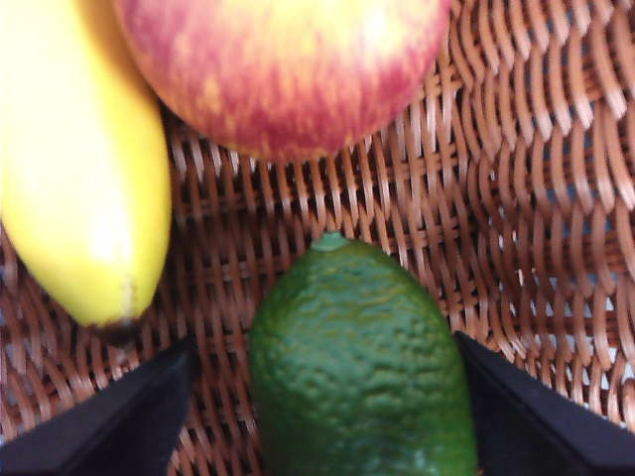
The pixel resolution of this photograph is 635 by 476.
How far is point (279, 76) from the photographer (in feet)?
0.270

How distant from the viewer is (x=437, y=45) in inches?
3.62

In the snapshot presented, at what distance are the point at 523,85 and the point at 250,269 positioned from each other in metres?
0.095

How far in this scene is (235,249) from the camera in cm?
14.4

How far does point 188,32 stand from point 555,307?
11.5cm

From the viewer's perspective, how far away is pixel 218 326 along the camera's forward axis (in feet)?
0.475

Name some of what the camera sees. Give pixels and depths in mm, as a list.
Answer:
- avocado (357,368): 92 mm
- yellow banana (80,178): 99 mm
- wicker basket (556,198): 119 mm
- red-yellow apple (289,69): 81 mm

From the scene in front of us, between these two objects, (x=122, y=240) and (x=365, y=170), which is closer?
(x=122, y=240)

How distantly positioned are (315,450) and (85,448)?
0.137 feet

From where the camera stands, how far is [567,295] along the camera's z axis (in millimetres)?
122

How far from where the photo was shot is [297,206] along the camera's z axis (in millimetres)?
146

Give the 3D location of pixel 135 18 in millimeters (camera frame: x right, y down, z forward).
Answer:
(-36, -42, 87)

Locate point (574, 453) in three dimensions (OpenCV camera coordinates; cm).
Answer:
(3.9, 3.3, 7.0)

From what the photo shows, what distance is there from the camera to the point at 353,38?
0.079m

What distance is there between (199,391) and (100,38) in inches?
4.12

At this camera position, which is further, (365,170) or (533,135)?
(365,170)

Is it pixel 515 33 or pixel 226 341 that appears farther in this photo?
pixel 226 341

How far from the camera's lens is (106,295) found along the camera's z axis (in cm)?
10.5
